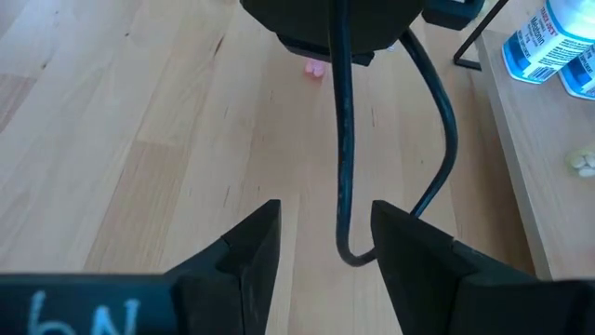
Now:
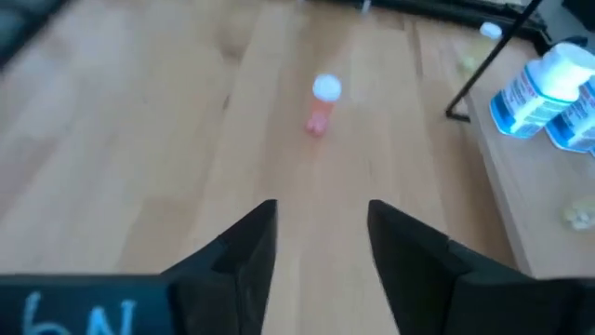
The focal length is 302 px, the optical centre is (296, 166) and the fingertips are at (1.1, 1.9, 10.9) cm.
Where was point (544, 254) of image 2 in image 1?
[549, 209]
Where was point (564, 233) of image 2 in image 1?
[570, 181]
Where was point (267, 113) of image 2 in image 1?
[263, 55]
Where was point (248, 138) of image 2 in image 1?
[243, 82]
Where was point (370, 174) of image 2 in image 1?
[373, 128]
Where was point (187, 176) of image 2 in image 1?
[176, 123]
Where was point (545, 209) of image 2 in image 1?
[553, 160]
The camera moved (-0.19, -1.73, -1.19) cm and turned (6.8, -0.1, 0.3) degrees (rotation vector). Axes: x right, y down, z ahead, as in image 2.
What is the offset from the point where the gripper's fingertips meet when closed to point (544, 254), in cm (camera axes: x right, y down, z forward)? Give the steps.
Same point in image 1: (549, 209)
Lens distortion: small, but the shift is too small to rely on once the turn is undone
Depth ≈ 23.9 cm
Right of the camera ≈ 19.9 cm
Down from the camera ≈ 7.1 cm
From the fingertips = (right, down, depth) - fingertips = (19.9, 7.1, 23.9) - (1.1, 1.9, 10.9) = (18.8, 5.2, 13.0) cm
Would the fingertips close on that exact spot? no
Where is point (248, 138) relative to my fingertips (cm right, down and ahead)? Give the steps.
Same point in image 1: (243, 82)
Lens distortion: small
Corrected for the turn = (243, 82) rotated by (-6.8, 0.1, -0.3) degrees = (245, 120)
Parallax in y = 120 - 138 = -18 px
Pixels from centre = 120 - 166 = -46 px
Depth = (focal length * move down - pixels from centre * move ahead) / parallax = (302 * (-1.73) - (-46) * (-1.19)) / (-18) = (-522.46 - 54.74) / (-18) = -577.2 / (-18) = 32.1 cm
Right of the camera = (x - centre x) * depth / focal length = (248 - 296) * 32.1 / 302 = -5.1 cm
Down from the camera = (y - centre y) * depth / focal length = (138 - 166) * 32.1 / 302 = -3.0 cm
From the fingertips = (right, down, depth) - fingertips = (-5.1, -3.0, 32.1) - (1.1, 1.9, 10.9) = (-6.2, -4.9, 21.2) cm
Would the fingertips close on that exact spot? no
